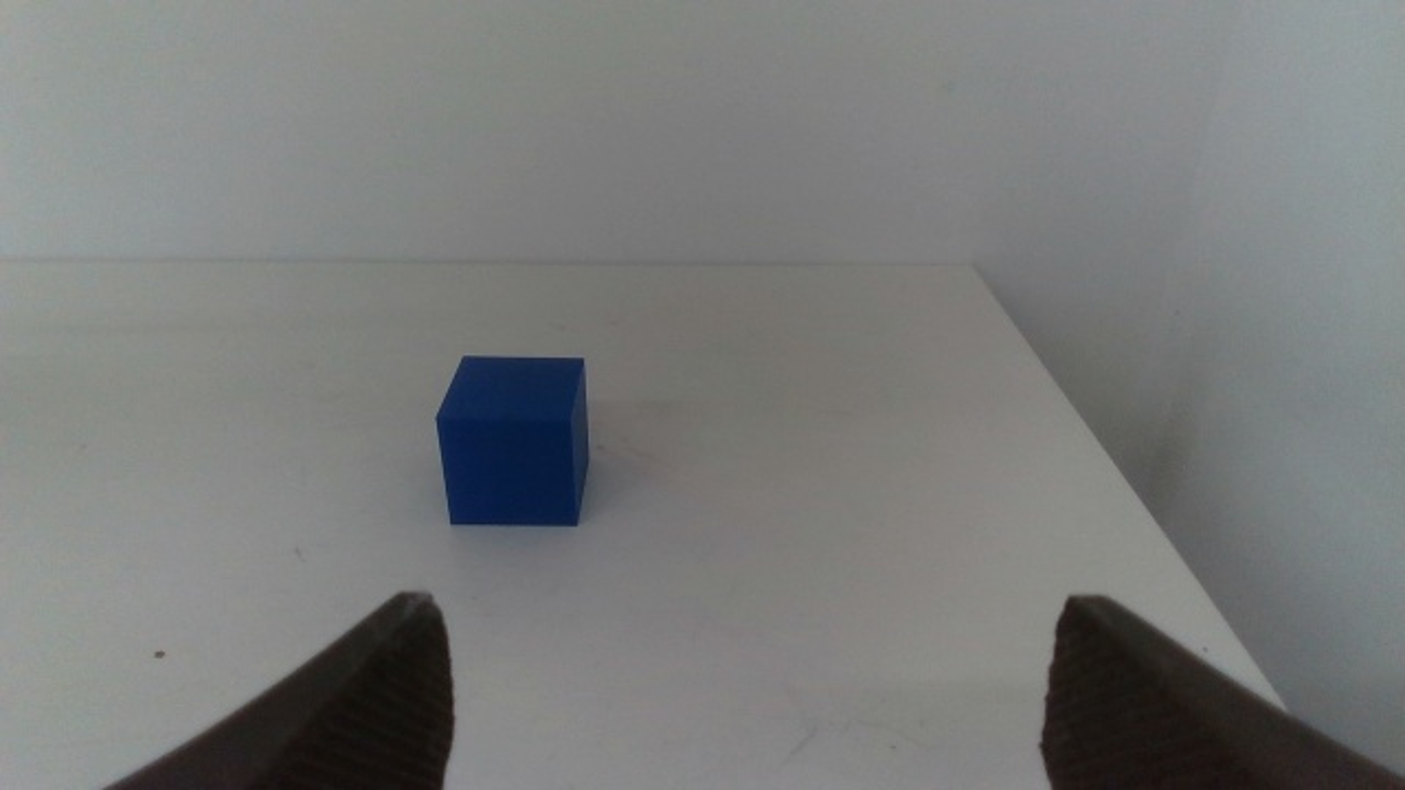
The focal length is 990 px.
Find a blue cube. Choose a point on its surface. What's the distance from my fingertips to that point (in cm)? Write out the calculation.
Where the fingertips would meet: at (758, 657), depth ≈ 11.9 cm
Blue cube: at (512, 442), depth ≈ 38.5 cm
Forward = object depth − fingertip depth = 38.5 − 11.9 = 26.6 cm
Right of the fingertips ≈ -8.1 cm
Down from the fingertips ≈ -1.2 cm
Straight-line distance = √(forward² + right² + down²) = √(26.6² + (-8.1)² + (-1.2)²) = 27.8 cm
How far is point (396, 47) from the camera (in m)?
0.595
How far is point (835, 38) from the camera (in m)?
0.600
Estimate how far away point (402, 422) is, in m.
0.475
